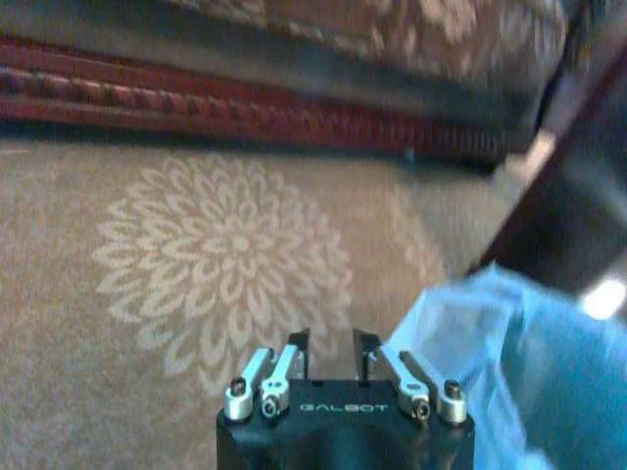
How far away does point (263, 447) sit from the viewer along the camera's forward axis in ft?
0.369

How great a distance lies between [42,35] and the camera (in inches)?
17.38

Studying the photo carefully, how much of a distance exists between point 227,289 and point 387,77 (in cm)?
52.3

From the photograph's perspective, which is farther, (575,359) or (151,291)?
(151,291)

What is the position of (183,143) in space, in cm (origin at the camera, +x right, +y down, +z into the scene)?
(-29.2, -15.6, 69.3)

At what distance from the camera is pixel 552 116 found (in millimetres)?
1193

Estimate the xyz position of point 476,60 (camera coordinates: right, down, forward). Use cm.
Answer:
(36.4, -30.9, 73.1)

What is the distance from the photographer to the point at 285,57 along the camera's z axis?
0.611 metres

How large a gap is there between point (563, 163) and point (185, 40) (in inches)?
26.23

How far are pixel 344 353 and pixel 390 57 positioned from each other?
16.74 inches

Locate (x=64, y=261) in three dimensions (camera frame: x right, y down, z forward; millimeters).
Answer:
(-358, 24, 446)

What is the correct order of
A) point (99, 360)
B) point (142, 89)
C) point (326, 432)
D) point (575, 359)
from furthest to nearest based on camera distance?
point (142, 89) → point (99, 360) → point (575, 359) → point (326, 432)

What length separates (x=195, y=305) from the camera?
0.482 meters

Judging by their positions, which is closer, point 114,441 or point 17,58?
point 114,441

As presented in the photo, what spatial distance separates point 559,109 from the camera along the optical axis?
3.883 feet

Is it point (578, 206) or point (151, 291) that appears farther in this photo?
point (578, 206)

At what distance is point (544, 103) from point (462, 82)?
609 millimetres

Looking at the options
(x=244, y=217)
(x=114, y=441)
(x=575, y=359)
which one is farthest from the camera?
(x=244, y=217)

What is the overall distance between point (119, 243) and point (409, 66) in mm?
589

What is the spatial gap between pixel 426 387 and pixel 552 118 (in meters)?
1.415

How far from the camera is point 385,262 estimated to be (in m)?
0.715

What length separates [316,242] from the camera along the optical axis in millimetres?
668

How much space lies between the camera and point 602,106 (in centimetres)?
51.4
